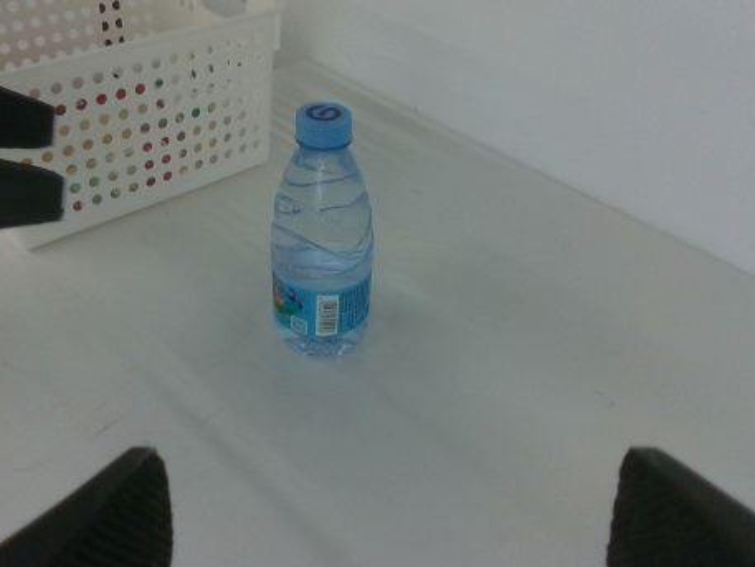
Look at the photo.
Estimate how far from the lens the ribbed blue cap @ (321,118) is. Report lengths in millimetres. approx. 412 millimetres
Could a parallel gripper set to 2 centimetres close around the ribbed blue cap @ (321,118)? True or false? false
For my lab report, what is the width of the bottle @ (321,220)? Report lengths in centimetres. approx. 6.1 centimetres
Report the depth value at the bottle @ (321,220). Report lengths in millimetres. approx. 432 millimetres
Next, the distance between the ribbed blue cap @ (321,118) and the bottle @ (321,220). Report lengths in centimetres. approx. 5.8 centimetres
